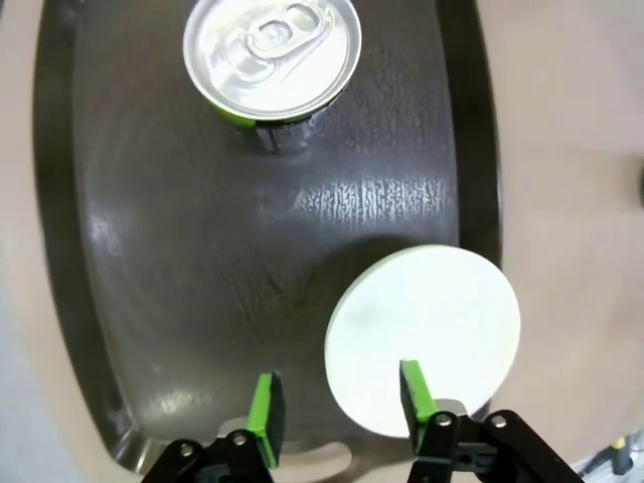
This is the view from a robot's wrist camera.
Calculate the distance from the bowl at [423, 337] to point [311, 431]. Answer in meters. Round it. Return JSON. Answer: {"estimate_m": 0.12}
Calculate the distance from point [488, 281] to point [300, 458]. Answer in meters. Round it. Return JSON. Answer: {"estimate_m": 0.19}
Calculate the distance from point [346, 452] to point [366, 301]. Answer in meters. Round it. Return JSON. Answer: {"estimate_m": 0.15}
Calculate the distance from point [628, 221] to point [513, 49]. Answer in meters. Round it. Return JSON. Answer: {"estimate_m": 0.18}
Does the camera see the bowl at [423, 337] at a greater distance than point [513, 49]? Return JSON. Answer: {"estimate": false}
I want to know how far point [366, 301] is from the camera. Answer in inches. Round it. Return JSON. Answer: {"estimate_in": 7}
